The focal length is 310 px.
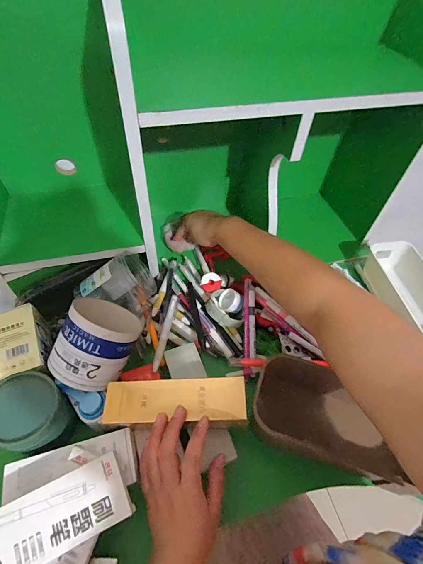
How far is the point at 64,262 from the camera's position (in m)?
0.518

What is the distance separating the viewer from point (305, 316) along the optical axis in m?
0.376

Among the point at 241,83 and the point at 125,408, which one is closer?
the point at 125,408

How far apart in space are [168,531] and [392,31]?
750 millimetres

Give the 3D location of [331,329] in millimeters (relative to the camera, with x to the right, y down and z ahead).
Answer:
(131, 52, 341)

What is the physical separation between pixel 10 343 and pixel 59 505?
21.3cm

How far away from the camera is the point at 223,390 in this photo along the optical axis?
15.13 inches

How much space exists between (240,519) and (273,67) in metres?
0.835

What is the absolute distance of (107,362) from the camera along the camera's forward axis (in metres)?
0.392

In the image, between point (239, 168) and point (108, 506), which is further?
point (239, 168)

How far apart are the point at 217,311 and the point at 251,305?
5.5cm

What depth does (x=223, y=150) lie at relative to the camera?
61.6 centimetres

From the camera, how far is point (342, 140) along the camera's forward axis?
0.658 metres

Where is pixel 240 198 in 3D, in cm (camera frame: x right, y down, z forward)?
(6.6, -18.6, 70.4)

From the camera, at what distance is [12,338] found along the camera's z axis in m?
0.423

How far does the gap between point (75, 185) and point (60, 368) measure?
0.364 metres

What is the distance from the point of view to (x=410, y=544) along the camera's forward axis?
232mm

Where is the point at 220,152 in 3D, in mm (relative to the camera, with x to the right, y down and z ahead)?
(18, -255, 618)

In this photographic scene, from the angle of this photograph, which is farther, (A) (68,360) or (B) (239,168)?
(B) (239,168)

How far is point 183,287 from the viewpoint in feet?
1.868

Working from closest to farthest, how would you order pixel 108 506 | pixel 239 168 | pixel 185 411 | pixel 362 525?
pixel 108 506, pixel 185 411, pixel 239 168, pixel 362 525

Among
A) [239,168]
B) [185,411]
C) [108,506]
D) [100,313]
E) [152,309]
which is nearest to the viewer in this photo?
[108,506]

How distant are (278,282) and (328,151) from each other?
44.7 centimetres
